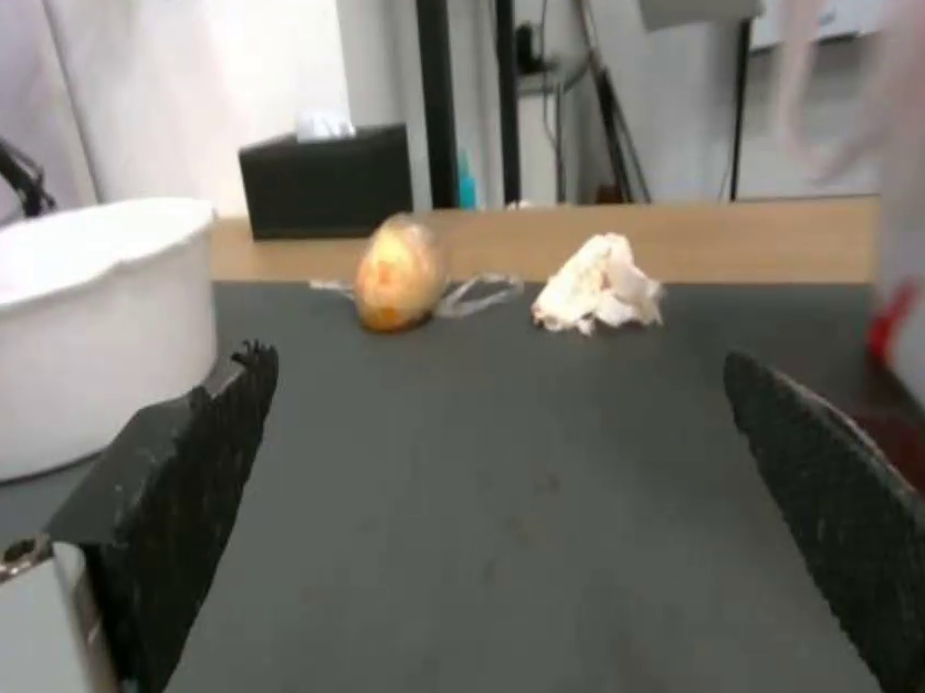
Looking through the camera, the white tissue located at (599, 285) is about 44 centimetres away.
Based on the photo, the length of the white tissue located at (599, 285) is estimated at 8 centimetres.
